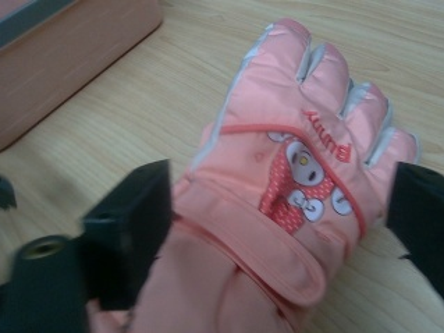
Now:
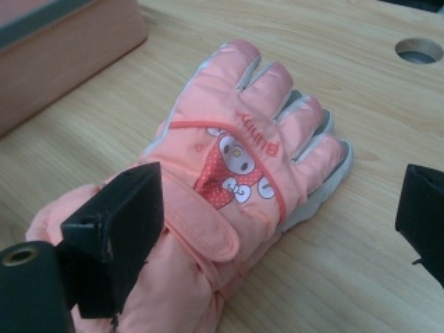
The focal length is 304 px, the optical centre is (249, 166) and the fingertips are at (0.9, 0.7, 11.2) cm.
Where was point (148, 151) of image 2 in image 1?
[196, 162]
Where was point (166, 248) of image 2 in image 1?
[242, 293]
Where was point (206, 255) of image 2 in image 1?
[289, 297]
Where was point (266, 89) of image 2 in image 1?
[327, 79]
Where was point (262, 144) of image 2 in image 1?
[331, 147]
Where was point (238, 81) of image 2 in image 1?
[297, 71]
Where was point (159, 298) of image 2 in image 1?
out of view
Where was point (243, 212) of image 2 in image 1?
[318, 234]
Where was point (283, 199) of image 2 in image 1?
[362, 214]
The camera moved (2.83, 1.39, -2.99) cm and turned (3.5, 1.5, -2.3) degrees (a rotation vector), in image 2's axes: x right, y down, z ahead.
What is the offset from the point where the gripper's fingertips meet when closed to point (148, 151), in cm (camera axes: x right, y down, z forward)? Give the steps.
In image 1: (196, 162)
Lens distortion: small
Corrected for the turn = (196, 162) rotated by (-3.5, -1.5, 2.3) degrees = (188, 178)
Disparity in x = 188 − 148 = 40 px
Pixels from centre = 188 − 249 = -61 px
Depth = (focal length × move right − pixels from centre × move ahead) / disparity = (304 × 2.83 − (-61) × (-2.99)) / 40 = (860.32 − 182.39) / 40 = 677.93 / 40 = 16.9 cm
Right of the camera = (x − centre x) × depth / focal length = (148 − 249) × 16.9 / 304 = -5.6 cm
Down from the camera = (y − centre y) × depth / focal length = (151 − 166) × 16.9 / 304 = -0.8 cm
From the fingertips = (right, down, depth) − fingertips = (-5.6, -0.8, 16.9) − (0.9, 0.7, 11.2) = (-6.5, -1.5, 5.7) cm
If I closed now, would that point be between the fingertips? no
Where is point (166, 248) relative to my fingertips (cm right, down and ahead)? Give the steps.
In image 1: (242, 293)
Lens distortion: small
Corrected for the turn = (242, 293) rotated by (-3.5, -1.5, 2.3) degrees = (228, 315)
Disparity in y = 315 − 248 = 67 px
Pixels from centre = 315 − 166 = 149 px
Depth = (focal length × move down − pixels from centre × move ahead) / disparity = (304 × 1.39 − 149 × (-2.99)) / 67 = (422.56 − (-445.51)) / 67 = 868.07 / 67 = 13.0 cm
Right of the camera = (x − centre x) × depth / focal length = (166 − 249) × 13.0 / 304 = -3.5 cm
Down from the camera = (y − centre y) × depth / focal length = (248 − 166) × 13.0 / 304 = 3.5 cm
From the fingertips = (right, down, depth) − fingertips = (-3.5, 3.5, 13.0) − (0.9, 0.7, 11.2) = (-4.4, 2.8, 1.8) cm
If I closed now, would that point be between the fingertips? no
